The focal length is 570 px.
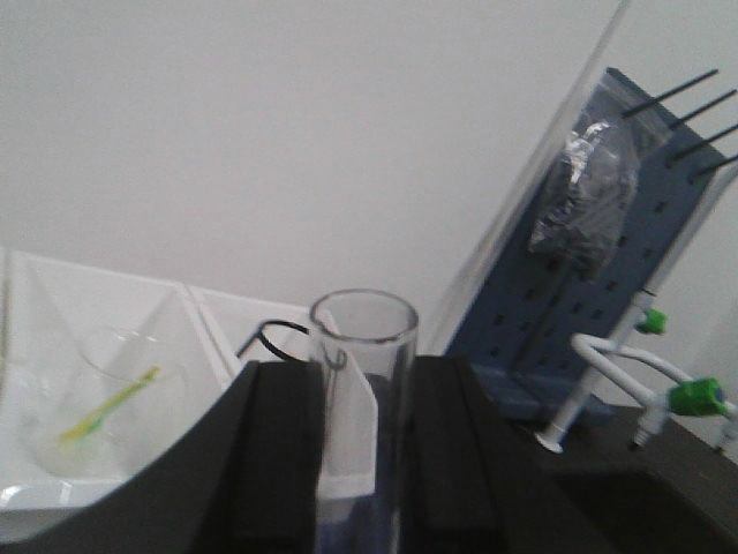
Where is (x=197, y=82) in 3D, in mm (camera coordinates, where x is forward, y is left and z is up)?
(552, 155, 165)

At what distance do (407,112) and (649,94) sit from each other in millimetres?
421

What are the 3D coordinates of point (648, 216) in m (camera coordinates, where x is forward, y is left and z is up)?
(0.969, -0.493, 0.062)

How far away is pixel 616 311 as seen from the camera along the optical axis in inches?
41.42

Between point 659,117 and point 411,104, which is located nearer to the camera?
point 411,104

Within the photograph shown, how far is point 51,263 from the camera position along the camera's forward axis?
1.627ft

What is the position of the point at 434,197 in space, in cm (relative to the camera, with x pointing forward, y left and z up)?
(76.4, -10.3, 7.4)

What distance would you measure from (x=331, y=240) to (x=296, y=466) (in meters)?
0.63

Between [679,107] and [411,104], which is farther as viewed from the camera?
[679,107]

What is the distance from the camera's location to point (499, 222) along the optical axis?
0.84 meters

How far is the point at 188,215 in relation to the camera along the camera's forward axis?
0.60m

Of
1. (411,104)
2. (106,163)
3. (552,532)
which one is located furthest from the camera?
(411,104)

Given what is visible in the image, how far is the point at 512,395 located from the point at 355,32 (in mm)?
588

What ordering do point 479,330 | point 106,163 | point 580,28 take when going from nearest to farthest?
point 106,163
point 580,28
point 479,330

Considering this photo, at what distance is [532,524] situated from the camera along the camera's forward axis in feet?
0.23

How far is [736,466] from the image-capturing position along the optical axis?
1260 mm

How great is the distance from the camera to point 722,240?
1.19 meters

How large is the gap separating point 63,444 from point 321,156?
0.38 meters

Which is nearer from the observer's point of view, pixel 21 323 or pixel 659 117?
pixel 21 323

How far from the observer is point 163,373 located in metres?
0.48

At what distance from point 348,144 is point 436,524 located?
61.4 centimetres

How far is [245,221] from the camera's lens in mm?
641

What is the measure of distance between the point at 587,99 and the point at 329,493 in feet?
2.67
